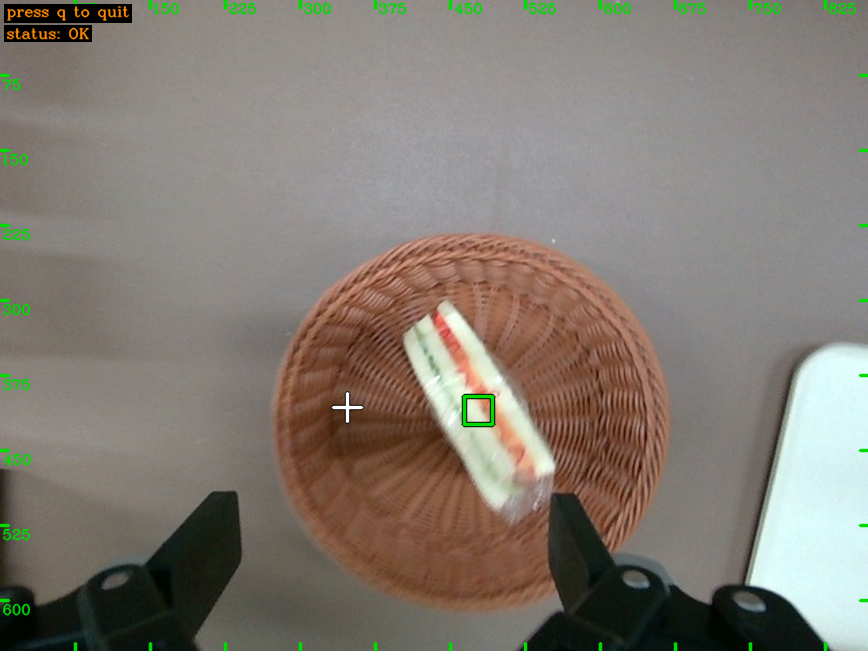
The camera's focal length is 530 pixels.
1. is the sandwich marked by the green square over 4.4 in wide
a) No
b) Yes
a
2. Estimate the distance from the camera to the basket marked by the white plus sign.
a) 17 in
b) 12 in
a
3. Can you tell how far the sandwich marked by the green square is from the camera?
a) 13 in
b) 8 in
a
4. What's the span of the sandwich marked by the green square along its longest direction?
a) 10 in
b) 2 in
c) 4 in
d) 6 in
d
